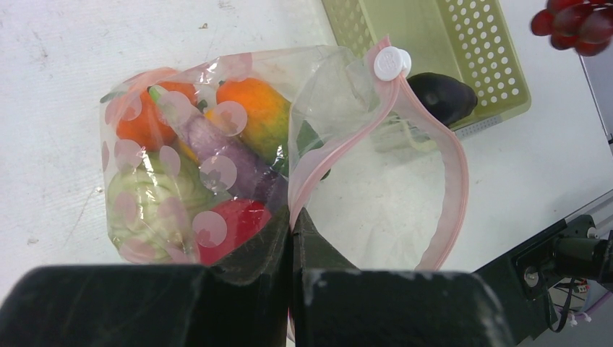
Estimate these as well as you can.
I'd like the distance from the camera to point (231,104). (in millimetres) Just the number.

238

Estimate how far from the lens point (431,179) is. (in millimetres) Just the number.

445

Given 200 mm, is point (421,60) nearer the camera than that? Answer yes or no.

no

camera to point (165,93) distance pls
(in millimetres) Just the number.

237

